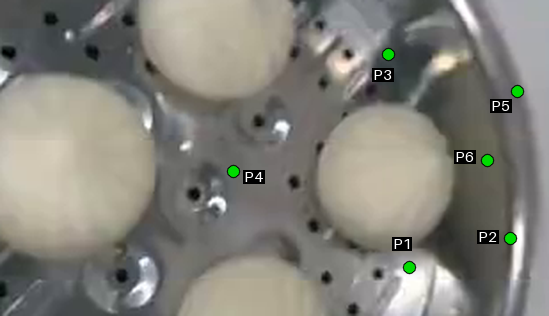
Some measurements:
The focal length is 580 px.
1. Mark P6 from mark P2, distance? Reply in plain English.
roughly 3.9 cm
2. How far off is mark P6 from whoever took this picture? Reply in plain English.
It's roughly 27.6 cm from the lens.
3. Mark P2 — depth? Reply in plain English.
Somewhere near 26.3 cm.
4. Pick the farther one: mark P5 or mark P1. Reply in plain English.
That would be mark P1.
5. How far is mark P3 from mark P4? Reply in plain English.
approx 11.2 cm
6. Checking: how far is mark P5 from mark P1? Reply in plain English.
10.8 cm
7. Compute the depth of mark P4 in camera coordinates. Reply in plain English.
Mark P4 sits about 28.8 cm away.
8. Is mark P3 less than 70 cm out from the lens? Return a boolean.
true
